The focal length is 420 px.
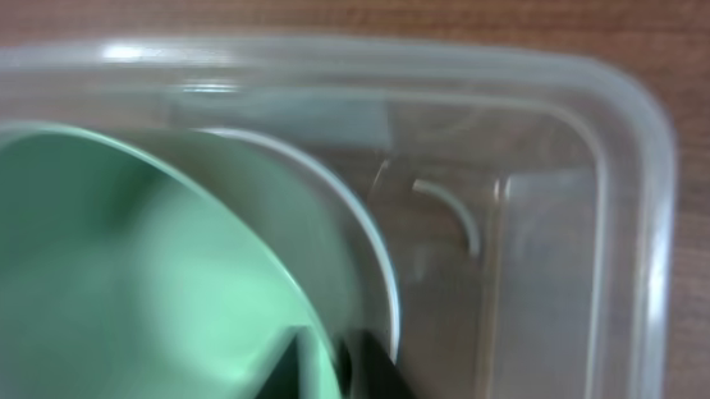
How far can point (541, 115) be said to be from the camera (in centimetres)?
17.3

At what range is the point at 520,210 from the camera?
0.572ft

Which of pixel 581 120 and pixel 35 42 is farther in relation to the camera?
pixel 35 42

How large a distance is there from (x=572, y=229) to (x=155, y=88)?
0.201 meters

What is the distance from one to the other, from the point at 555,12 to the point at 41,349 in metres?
0.229

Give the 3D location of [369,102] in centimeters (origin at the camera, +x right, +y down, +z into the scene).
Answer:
(0.6, -4.3, 18.4)

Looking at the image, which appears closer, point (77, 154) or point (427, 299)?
point (77, 154)

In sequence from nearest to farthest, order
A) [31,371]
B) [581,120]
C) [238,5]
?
[31,371], [581,120], [238,5]

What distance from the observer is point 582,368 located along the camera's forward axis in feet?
0.559

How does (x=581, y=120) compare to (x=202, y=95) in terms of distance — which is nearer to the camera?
(x=581, y=120)

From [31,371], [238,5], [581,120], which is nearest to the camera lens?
[31,371]

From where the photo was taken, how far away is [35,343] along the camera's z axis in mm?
133

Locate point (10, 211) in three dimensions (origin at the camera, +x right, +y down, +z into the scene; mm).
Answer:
(-112, 4, 130)

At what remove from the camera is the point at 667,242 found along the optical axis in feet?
0.543

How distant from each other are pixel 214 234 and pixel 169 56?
0.107 meters

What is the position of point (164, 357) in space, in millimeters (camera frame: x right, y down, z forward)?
(-69, 57, 149)

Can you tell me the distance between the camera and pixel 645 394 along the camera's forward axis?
0.547ft

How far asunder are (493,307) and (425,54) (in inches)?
4.41

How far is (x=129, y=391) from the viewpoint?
0.140 m

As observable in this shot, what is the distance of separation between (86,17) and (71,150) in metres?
0.116

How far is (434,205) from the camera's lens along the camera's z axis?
180 mm

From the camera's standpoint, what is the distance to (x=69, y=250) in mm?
143
